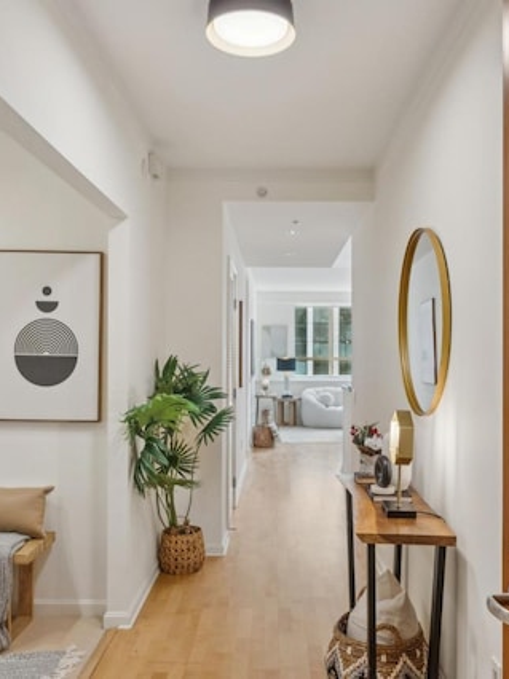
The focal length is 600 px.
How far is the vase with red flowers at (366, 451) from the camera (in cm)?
297.6
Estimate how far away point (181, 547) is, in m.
3.77
